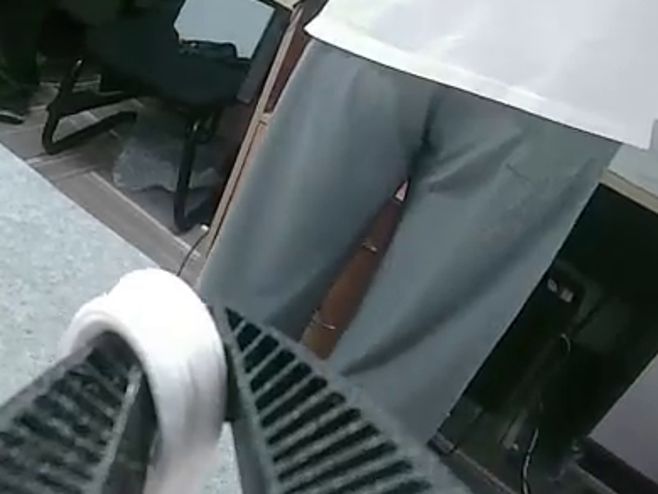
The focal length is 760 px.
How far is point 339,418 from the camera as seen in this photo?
0.105 m

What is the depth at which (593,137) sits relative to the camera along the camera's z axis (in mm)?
791

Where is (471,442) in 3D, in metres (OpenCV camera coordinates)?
(0.290, 0.401, 1.669)

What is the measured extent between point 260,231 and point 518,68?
0.352 metres

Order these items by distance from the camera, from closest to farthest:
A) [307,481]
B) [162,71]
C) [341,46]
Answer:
[307,481] < [341,46] < [162,71]

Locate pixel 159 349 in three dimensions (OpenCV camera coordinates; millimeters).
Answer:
(-26, 16, 116)

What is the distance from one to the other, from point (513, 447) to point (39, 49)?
1.513 metres

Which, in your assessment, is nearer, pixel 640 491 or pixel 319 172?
pixel 319 172

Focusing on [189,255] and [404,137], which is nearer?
[404,137]

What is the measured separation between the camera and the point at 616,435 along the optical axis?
1.768 m

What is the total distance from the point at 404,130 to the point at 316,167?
106 mm

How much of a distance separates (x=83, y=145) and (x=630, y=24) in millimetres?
1569

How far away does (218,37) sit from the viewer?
1.846 meters

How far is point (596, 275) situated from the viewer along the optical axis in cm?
154.6

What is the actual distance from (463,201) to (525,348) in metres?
0.907

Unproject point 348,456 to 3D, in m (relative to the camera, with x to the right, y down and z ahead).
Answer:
(0.002, 0.026, 0.099)

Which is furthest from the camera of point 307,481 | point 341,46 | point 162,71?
point 162,71

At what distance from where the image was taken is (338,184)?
0.863 m

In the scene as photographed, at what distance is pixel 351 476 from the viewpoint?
9.6 cm

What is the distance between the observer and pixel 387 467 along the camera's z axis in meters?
0.097

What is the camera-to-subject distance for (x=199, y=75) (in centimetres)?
176.2

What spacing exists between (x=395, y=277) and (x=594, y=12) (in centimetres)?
36.3

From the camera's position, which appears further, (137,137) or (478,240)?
(137,137)
